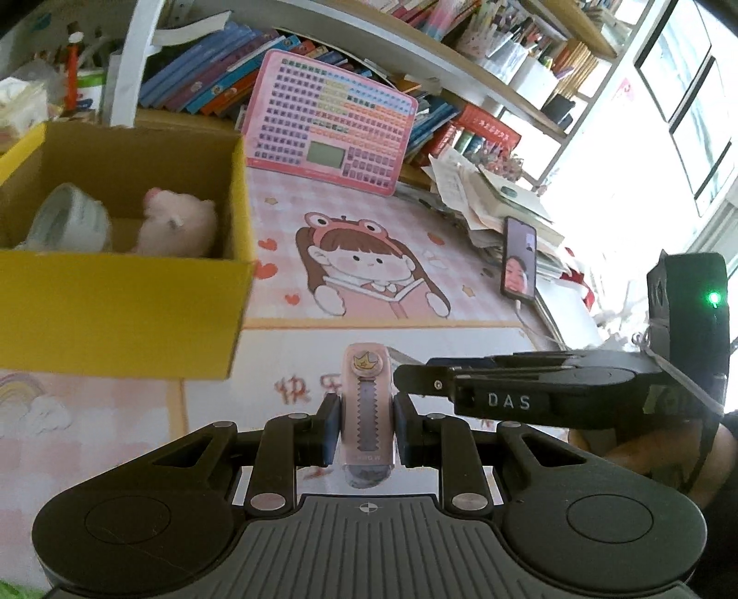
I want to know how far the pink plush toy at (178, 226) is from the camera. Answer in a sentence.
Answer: The distance from the camera to the pink plush toy at (178, 226) comes out to 23 centimetres.
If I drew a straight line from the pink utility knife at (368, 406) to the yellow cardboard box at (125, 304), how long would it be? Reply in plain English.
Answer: Straight-line distance, the pink utility knife at (368, 406) to the yellow cardboard box at (125, 304): 15 centimetres.
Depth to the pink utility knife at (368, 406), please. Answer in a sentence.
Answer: In this image, the depth of the pink utility knife at (368, 406) is roughly 12 centimetres.
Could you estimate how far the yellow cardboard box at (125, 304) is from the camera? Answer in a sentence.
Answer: The image puts the yellow cardboard box at (125, 304) at a depth of 16 centimetres.
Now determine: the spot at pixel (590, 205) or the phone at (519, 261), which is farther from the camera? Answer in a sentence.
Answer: Between the spot at pixel (590, 205) and the phone at (519, 261), the greater distance from the camera belongs to the spot at pixel (590, 205).
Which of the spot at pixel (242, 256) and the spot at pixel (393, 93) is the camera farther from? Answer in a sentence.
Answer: Comparing the spot at pixel (393, 93) and the spot at pixel (242, 256), the more distant object is the spot at pixel (393, 93).
